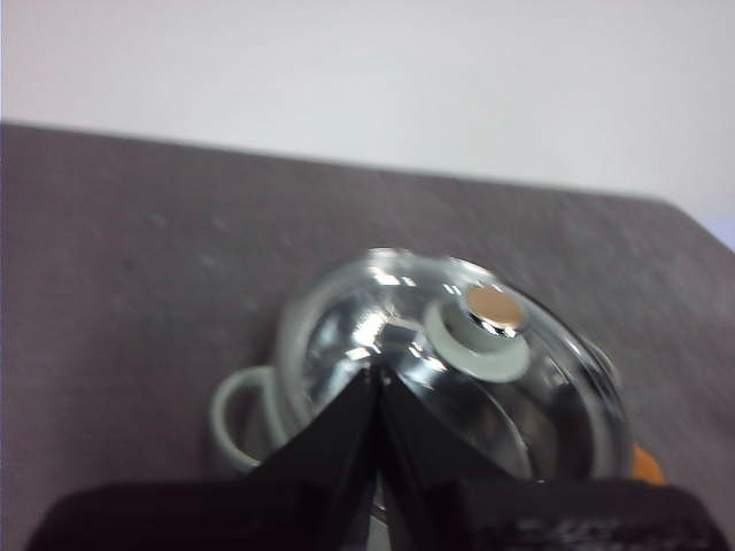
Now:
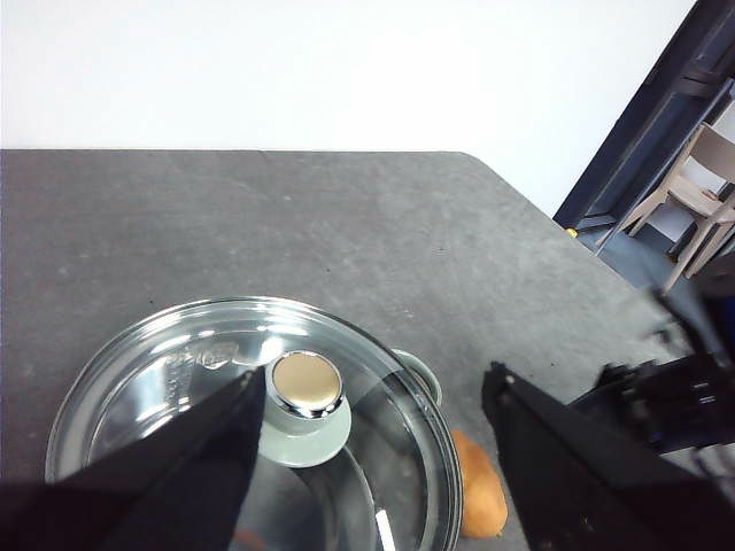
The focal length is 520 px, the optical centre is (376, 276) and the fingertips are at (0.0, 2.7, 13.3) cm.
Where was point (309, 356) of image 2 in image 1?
[500, 292]
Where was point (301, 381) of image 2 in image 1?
[489, 306]
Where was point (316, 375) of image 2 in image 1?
[503, 307]
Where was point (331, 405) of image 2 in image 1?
[512, 331]
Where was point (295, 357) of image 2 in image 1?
[485, 288]
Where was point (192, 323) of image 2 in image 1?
[392, 268]
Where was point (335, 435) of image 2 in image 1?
[509, 363]
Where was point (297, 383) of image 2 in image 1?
[485, 306]
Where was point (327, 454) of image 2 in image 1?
[500, 375]
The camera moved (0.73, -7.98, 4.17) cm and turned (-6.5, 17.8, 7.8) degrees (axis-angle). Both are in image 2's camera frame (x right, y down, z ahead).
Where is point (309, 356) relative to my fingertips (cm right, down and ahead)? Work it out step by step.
Match in image 1: (500, 292)
Lens distortion: small
With the camera's turn undone = (500, 292) rotated by (6.5, -17.8, -7.8) degrees = (334, 227)
Parallax in y = 227 - 356 = -129 px
Pixels from centre = 227 - 276 = -49 px
Depth = (focal length * move down - pixels from centre * move ahead) / parallax = (520 * (-7.98) - (-49) * 4.17) / (-129) = (-4149.6 - (-204.33)) / (-129) = -3945.27 / (-129) = 30.6 cm
Right of the camera = (x - centre x) * depth / focal length = (309 - 376) * 30.6 / 520 = -3.9 cm
Down from the camera = (y - centre y) * depth / focal length = (356 - 276) * 30.6 / 520 = 4.7 cm
From the fingertips = (right, down, depth) - fingertips = (-3.9, 4.7, 30.6) - (0.0, 2.7, 13.3) = (-3.9, 2.0, 17.3) cm
Between the fingers? no
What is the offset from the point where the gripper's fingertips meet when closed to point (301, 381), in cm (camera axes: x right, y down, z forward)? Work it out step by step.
Match in image 1: (489, 306)
Lens distortion: small
With the camera's turn undone = (489, 306) rotated by (6.5, -17.8, -7.8) degrees = (325, 242)
Parallax in y = 242 - 381 = -139 px
Pixels from centre = 242 - 276 = -34 px
Depth = (focal length * move down - pixels from centre * move ahead) / parallax = (520 * (-7.98) - (-34) * 4.17) / (-139) = (-4149.6 - (-141.78)) / (-139) = -4007.82 / (-139) = 28.8 cm
Right of the camera = (x - centre x) * depth / focal length = (301 - 376) * 28.8 / 520 = -4.2 cm
Down from the camera = (y - centre y) * depth / focal length = (381 - 276) * 28.8 / 520 = 5.8 cm
From the fingertips = (right, down, depth) - fingertips = (-4.2, 5.8, 28.8) - (0.0, 2.7, 13.3) = (-4.2, 3.1, 15.5) cm
Between the fingers? no
